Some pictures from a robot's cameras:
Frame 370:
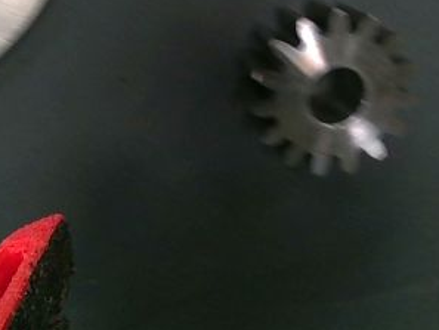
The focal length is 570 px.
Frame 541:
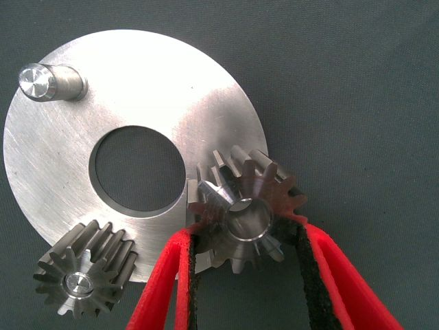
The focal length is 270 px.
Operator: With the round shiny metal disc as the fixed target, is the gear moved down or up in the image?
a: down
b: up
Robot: b
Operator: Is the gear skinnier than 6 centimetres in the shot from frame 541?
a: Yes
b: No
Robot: a
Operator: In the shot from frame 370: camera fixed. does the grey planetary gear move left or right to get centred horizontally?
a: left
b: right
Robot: a
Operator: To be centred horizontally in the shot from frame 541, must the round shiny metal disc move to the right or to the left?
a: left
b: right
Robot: b
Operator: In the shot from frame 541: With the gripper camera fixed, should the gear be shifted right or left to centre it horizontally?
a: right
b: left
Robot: a
